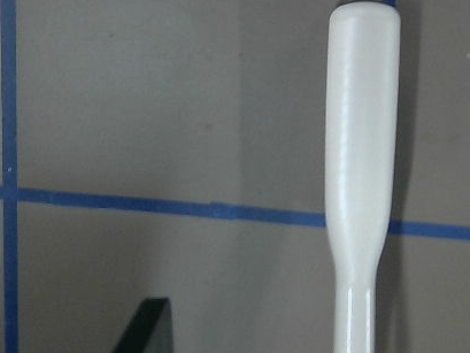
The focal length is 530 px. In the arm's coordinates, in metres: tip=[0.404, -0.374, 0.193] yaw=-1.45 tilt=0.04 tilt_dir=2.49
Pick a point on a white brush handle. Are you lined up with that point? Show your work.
White brush handle: at (363, 29)
Spot straight below the gripper: (323, 188)
Error right in the picture ≈ 0.021 m
Error up in the picture ≈ 0.088 m
Picture right, in the arm's axes = (cos(yaw), sin(yaw)) = (cos(-1.45), sin(-1.45)) = (0.121, -0.993)
Picture up, in the arm's axes = (-sin(yaw), cos(yaw)) = (0.993, 0.121)
Move = error right × picture right + error up × picture up = 0.021 × (0.121, -0.993) + 0.088 × (0.993, 0.121) = (0.090, -0.010) m
Target = tip + move = (0.404, -0.374) + (0.090, -0.010) = (0.494, -0.384) m
Distance to move = √(0.090² + (-0.010)²) = 0.091 m
Lined up (within 0.02 m)? 0.091 ≥ 0.02, so no
